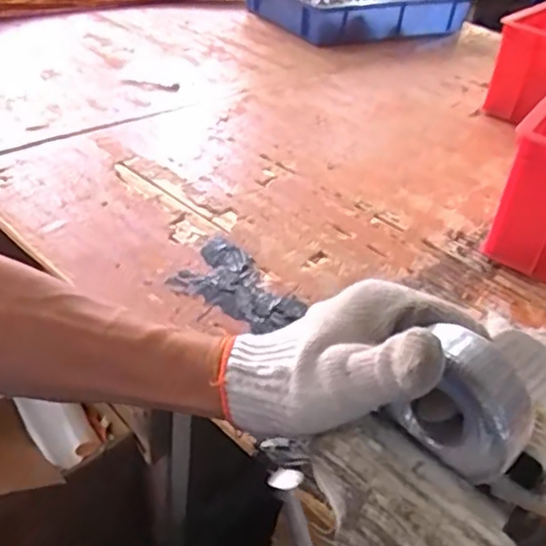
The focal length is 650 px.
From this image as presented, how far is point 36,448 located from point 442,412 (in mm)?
825

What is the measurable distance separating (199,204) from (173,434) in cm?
35.1

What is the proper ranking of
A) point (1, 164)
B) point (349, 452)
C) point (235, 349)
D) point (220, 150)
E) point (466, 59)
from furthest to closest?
point (466, 59), point (220, 150), point (1, 164), point (235, 349), point (349, 452)

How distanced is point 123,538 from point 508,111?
3.071ft

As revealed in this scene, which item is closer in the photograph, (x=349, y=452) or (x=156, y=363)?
(x=349, y=452)

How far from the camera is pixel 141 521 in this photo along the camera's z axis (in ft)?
3.64

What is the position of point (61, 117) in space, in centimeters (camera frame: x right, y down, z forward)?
(-27.8, -20.4, 85.7)

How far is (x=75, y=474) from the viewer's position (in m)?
0.98

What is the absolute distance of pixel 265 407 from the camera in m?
0.34

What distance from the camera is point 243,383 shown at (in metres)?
0.34

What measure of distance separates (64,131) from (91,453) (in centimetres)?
48.5

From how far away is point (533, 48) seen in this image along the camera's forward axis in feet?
3.06

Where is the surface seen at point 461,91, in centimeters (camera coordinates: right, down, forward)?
(32.2, -30.9, 111.3)

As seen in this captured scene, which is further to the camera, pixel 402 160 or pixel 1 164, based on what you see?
pixel 402 160

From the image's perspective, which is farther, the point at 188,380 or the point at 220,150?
the point at 220,150

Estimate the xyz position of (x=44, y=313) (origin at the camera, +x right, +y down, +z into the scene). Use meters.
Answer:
(-0.128, 0.023, 0.367)

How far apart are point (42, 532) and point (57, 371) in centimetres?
73.1

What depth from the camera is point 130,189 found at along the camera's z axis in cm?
73.4

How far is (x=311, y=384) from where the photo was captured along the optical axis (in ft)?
1.05

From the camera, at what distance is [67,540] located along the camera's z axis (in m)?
1.02

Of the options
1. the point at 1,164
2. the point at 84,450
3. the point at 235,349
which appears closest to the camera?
the point at 235,349

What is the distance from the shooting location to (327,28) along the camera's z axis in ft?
4.07

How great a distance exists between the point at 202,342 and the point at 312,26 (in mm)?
1047
